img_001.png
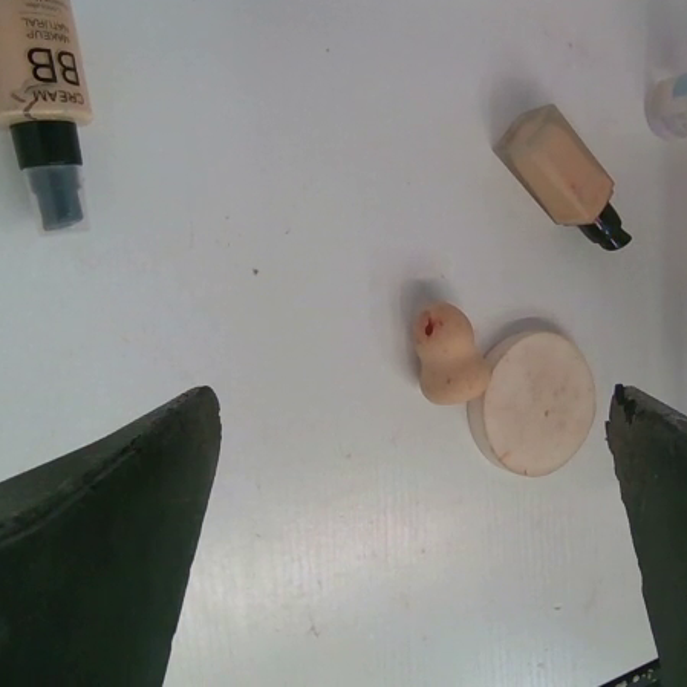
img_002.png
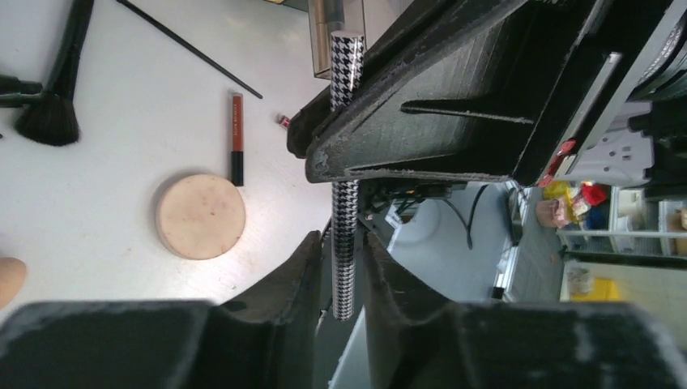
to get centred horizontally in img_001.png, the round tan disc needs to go left.
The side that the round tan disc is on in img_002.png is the left.
